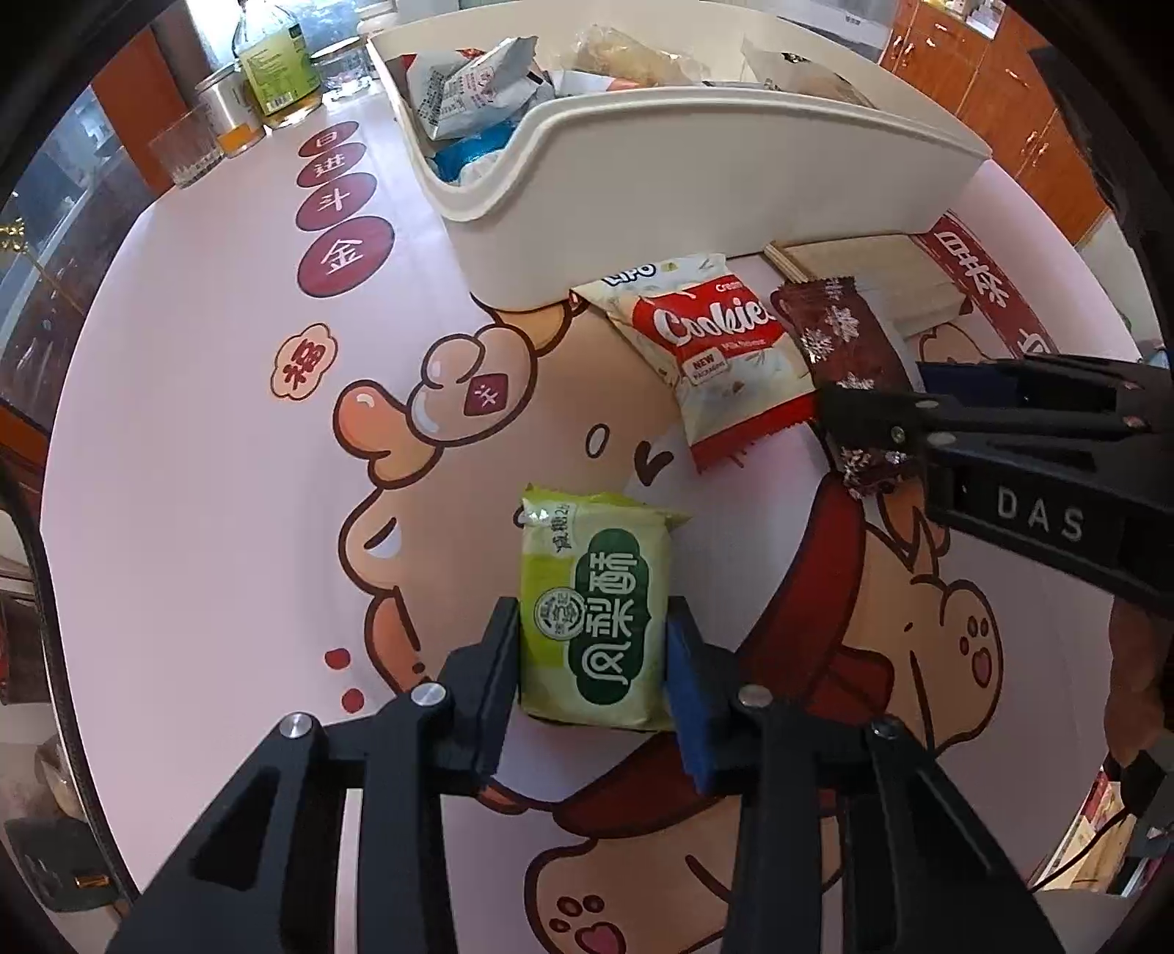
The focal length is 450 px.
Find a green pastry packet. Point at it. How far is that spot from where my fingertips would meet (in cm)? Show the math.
Where the fingertips would meet: at (583, 615), depth ≈ 13.1 cm
Green pastry packet: at (594, 609), depth ≈ 11.1 cm
Forward = object depth - fingertip depth = 11.1 - 13.1 = -2.0 cm
Right of the fingertips ≈ 0.3 cm
Down from the fingertips ≈ -0.7 cm
Total distance = √(forward² + right² + down²) = √((-2.0)² + 0.3² + (-0.7)²) = 2.1 cm
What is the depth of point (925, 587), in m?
0.129
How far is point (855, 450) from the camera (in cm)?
13.2
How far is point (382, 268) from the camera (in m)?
0.174
